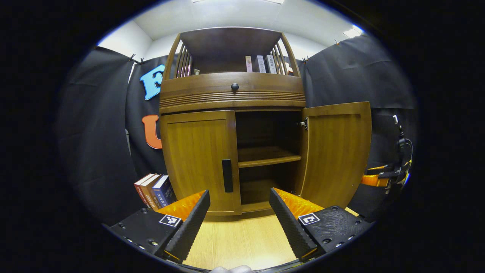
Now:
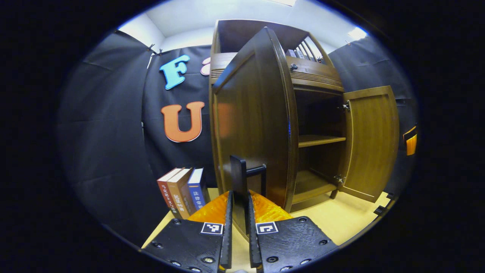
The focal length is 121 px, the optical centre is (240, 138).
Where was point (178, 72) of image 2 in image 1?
[155, 82]
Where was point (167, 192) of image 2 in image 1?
[141, 192]
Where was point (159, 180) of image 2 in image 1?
[135, 184]
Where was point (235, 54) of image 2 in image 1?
[181, 79]
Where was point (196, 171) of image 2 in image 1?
[163, 177]
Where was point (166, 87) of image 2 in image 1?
[146, 98]
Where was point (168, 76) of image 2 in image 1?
[146, 87]
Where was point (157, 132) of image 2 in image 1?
[139, 140]
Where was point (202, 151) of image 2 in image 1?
hidden
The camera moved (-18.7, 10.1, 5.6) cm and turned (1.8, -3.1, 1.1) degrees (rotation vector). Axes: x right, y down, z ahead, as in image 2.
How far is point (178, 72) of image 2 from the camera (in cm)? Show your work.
Same point in image 1: (155, 82)
Lens distortion: too large to triangulate
Depth by eye ≈ 74.2 cm
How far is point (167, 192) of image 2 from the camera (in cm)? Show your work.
Same point in image 1: (141, 192)
Lens distortion: too large to triangulate
Depth by eye ≈ 34.0 cm
